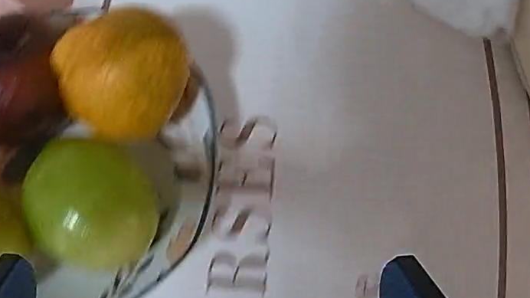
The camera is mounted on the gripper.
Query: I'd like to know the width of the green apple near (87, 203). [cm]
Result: 6
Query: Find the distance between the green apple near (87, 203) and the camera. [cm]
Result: 18
